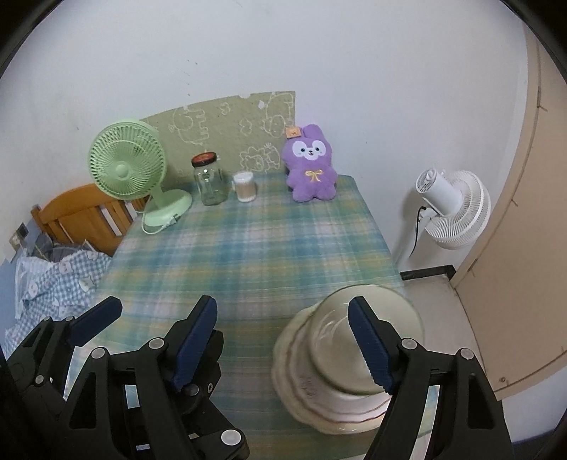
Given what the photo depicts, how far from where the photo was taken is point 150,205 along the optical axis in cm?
60.2

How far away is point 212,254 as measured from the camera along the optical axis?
1.539ft

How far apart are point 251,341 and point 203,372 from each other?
26.5cm

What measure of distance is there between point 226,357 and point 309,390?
0.486ft

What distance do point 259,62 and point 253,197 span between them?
0.398 meters

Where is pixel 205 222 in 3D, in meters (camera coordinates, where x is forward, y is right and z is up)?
(0.551, -0.201, 0.053)

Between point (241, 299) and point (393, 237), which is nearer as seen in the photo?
point (241, 299)

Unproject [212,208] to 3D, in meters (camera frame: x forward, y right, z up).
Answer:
(0.595, -0.198, 0.098)

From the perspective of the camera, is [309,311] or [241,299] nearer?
[309,311]

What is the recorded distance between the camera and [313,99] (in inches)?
20.54

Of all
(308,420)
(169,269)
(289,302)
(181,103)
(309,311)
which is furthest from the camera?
(181,103)

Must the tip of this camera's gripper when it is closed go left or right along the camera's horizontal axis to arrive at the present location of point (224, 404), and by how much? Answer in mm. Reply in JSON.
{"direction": "left", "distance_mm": 88}

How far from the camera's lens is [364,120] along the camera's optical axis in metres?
0.562

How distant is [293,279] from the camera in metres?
0.410

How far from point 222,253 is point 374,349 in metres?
0.426

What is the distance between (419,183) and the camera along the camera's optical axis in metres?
0.589

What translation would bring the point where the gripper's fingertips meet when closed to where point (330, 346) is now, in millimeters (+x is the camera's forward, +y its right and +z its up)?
(67, 47, -67)

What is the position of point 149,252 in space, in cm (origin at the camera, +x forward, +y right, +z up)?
(48.5, -34.1, -2.6)

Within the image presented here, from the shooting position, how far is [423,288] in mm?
1147

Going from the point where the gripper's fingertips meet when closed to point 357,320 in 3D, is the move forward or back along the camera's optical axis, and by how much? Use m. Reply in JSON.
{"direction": "back", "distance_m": 0.027}

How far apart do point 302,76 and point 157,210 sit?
57.3 cm

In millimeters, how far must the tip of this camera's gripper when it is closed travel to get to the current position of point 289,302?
256

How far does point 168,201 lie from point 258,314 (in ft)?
1.532

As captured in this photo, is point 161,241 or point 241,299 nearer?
point 241,299

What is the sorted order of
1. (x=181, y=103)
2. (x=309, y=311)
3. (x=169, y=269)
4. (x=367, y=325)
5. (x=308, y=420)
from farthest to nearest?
1. (x=181, y=103)
2. (x=169, y=269)
3. (x=309, y=311)
4. (x=308, y=420)
5. (x=367, y=325)

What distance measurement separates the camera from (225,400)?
25.7cm

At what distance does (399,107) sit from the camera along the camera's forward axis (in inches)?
20.31
